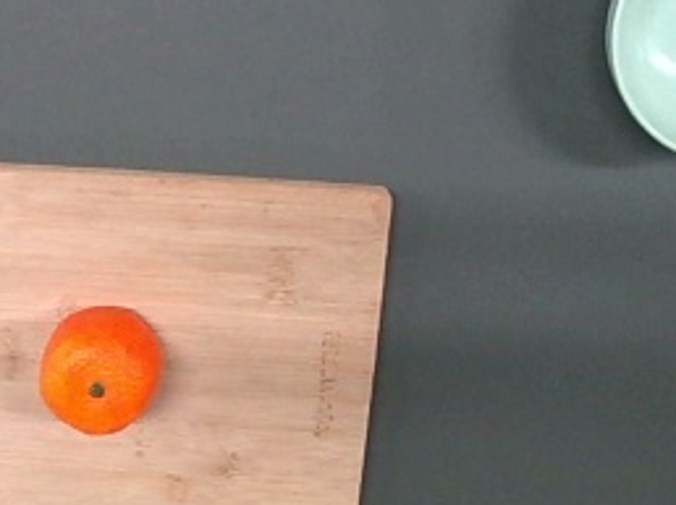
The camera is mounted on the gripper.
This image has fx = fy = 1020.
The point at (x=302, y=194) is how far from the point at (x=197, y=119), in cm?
7.3 cm.
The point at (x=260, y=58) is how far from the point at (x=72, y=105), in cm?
10.9 cm.
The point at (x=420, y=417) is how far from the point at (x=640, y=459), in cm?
13.6 cm.
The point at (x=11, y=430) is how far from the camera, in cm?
59.6 cm.
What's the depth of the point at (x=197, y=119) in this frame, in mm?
566 mm.
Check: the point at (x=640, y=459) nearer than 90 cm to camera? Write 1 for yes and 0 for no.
1
